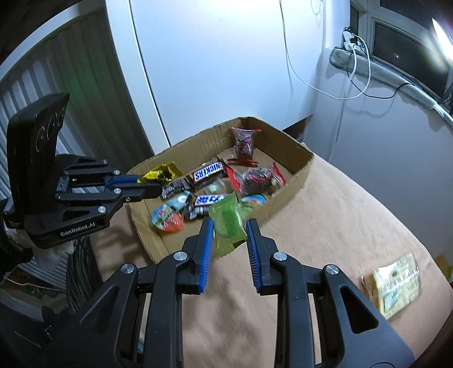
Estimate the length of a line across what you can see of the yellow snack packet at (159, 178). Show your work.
Actual size: about 2.1 cm
Endpoints: (154, 168), (163, 185)
Size in the image = sqrt((163 - 154)^2 + (185 - 168)^2) = 19 px
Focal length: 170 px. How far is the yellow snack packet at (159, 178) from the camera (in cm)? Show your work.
Depth = focal length * actual size / size in the image = 170 * 2.1 / 19 = 18.8 cm
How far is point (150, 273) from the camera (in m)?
0.066
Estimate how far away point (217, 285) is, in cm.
19.5
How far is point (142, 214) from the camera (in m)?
0.232
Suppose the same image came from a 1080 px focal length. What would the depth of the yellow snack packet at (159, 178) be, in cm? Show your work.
Depth = focal length * actual size / size in the image = 1080 * 2.1 / 19 = 119.4 cm
